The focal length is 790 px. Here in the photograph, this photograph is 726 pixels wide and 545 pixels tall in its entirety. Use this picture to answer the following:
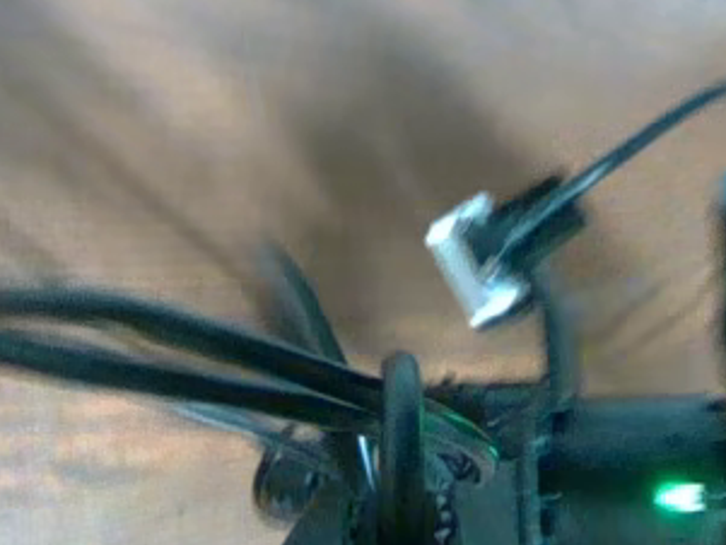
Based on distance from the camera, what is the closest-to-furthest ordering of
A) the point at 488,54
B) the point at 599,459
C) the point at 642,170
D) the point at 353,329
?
1. the point at 599,459
2. the point at 353,329
3. the point at 488,54
4. the point at 642,170

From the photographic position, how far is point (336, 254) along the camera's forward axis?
1.353 feet

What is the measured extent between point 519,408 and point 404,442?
0.143 metres

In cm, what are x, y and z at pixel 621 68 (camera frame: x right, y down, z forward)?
(20.0, -15.7, 59.0)

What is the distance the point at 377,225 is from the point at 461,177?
0.074 meters

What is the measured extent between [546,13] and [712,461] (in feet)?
1.368

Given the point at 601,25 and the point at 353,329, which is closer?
the point at 353,329

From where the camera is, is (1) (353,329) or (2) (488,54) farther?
(2) (488,54)

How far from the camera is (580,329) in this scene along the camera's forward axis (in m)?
0.496

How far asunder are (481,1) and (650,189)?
18.8cm

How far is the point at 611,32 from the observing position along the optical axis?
596mm

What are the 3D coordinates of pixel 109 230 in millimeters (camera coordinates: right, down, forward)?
(-111, -19, 352)

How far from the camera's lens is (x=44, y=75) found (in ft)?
1.157

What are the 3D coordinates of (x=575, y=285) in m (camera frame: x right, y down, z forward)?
(0.139, 0.009, 0.505)

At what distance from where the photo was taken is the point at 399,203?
44.3 cm

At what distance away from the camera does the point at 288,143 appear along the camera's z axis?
413mm

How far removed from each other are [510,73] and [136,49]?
0.827ft

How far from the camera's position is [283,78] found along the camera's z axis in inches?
16.57

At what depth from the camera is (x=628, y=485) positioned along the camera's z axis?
226 mm

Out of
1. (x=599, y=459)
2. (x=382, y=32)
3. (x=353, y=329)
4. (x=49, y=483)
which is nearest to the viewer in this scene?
(x=599, y=459)

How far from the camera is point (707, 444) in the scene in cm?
22.1

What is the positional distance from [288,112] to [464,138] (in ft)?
0.398

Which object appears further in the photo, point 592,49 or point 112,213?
point 592,49
